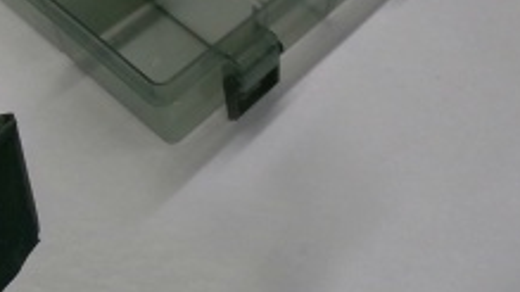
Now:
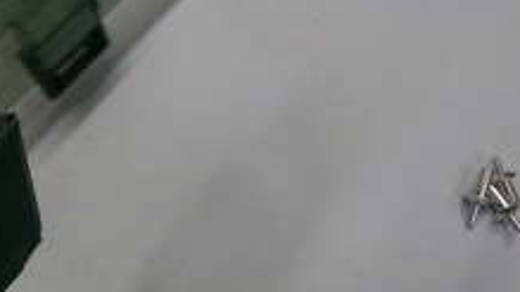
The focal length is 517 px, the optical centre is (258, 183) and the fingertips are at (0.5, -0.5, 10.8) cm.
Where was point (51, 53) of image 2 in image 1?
[247, 81]
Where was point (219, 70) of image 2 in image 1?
[361, 109]
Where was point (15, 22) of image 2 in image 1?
[229, 54]
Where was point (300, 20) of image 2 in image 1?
[426, 75]
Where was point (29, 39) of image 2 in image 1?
[237, 68]
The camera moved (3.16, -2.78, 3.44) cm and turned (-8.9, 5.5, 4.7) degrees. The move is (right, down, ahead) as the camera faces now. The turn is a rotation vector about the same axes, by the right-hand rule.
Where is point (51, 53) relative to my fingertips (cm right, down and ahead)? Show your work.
Same point in image 1: (247, 81)
Lens distortion: small
With the camera's turn undone = (247, 81) rotated by (8.9, -5.5, -4.7) degrees = (183, -3)
Shift in x = 183 − 51 = 132 px
Pixels from centre = 183 − 258 = -75 px
Depth = (focal length × move right − pixels from centre × move ahead) ÷ shift = (517 × 3.16 − (-75) × 3.44) ÷ 132 = (1633.72 − (-258)) ÷ 132 = 1891.72 ÷ 132 = 14.3 cm
Right of the camera = (x − centre x) × depth ÷ focal length = (51 − 258) × 14.3 ÷ 517 = -5.7 cm
Down from the camera = (y − centre y) × depth ÷ focal length = (53 − 183) × 14.3 ÷ 517 = -3.6 cm
From the fingertips = (right, down, depth) − fingertips = (-5.7, -3.6, 14.3) − (0.5, -0.5, 10.8) = (-6.2, -3.1, 3.5) cm
Is that point where the fingertips would close? no
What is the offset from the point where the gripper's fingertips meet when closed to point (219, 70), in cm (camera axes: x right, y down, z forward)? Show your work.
Same point in image 1: (361, 109)
Lens distortion: small
With the camera's turn undone = (361, 109) rotated by (8.9, -5.5, -4.7) degrees = (303, 20)
Shift in x = 303 − 219 = 84 px
Pixels from centre = 303 − 258 = 45 px
Depth = (focal length × move right − pixels from centre × move ahead) ÷ shift = (517 × 3.16 − 45 × 3.44) ÷ 84 = (1633.72 − 154.8) ÷ 84 = 1478.92 ÷ 84 = 17.6 cm
Right of the camera = (x − centre x) × depth ÷ focal length = (219 − 258) × 17.6 ÷ 517 = -1.3 cm
Down from the camera = (y − centre y) × depth ÷ focal length = (70 − 183) × 17.6 ÷ 517 = -3.8 cm
From the fingertips = (right, down, depth) − fingertips = (-1.3, -3.8, 17.6) − (0.5, -0.5, 10.8) = (-1.8, -3.3, 6.8) cm
Is that point where the fingertips would close? no
